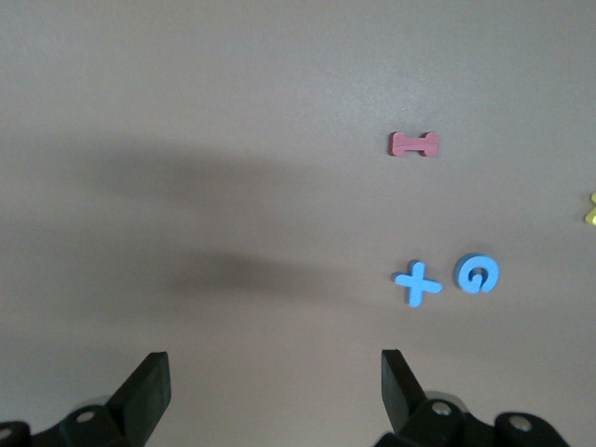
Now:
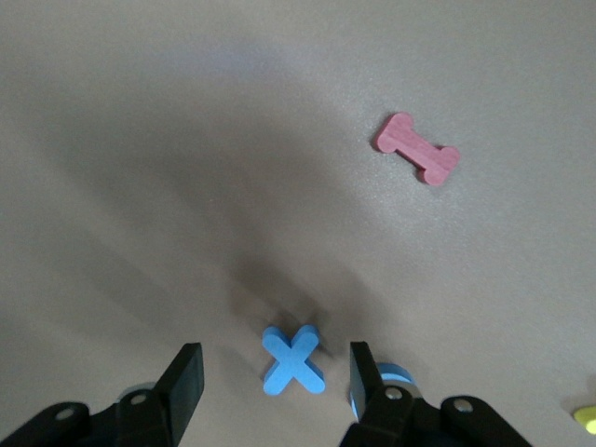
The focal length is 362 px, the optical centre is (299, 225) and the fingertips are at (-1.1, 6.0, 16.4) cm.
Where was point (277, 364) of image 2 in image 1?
[410, 288]
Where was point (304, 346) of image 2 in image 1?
[418, 271]
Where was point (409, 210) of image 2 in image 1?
[428, 173]
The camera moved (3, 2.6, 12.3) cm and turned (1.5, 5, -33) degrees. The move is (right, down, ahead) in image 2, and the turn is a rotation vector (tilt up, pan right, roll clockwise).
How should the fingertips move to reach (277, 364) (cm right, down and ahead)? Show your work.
In image 1: (410, 288)
Lens distortion: small
Corrected for the turn = (410, 288) rotated by (-1.5, -5, 33) degrees = (325, 337)
Shift in x = 325 - 277 = 48 px
Pixels from centre = 325 - 299 = 26 px
Depth = (focal length × move right - pixels from centre × move ahead) / shift = (362 × 3 - 26 × 12.3) / 48 = (1086 - 319.8) / 48 = 766.2 / 48 = 16.0 cm
Right of the camera = (x - centre x) × depth / focal length = (277 - 299) × 16.0 / 362 = -1.0 cm
Down from the camera = (y - centre y) × depth / focal length = (364 - 225) × 16.0 / 362 = 6.1 cm
Offset = (right, down, depth) - fingertips = (-1.0, 6.1, 16.0) - (-1.1, 6.0, 16.4) = (0.1, 0.1, -0.4) cm
Between the fingers? yes
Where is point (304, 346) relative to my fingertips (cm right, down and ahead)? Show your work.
In image 1: (418, 271)
Lens distortion: small
Corrected for the turn = (418, 271) rotated by (-1.5, -5, 33) degrees = (340, 327)
Shift in x = 340 - 304 = 36 px
Pixels from centre = 340 - 299 = 41 px
Depth = (focal length × move right - pixels from centre × move ahead) / shift = (362 × 3 - 41 × 12.3) / 36 = (1086 - 504.3) / 36 = 581.7 / 36 = 16.2 cm
Right of the camera = (x - centre x) × depth / focal length = (304 - 299) × 16.2 / 362 = 0.2 cm
Down from the camera = (y - centre y) × depth / focal length = (346 - 225) × 16.2 / 362 = 5.4 cm
Offset = (right, down, depth) - fingertips = (0.2, 5.4, 16.2) - (-1.1, 6.0, 16.4) = (1.3, -0.6, -0.2) cm
Between the fingers? yes
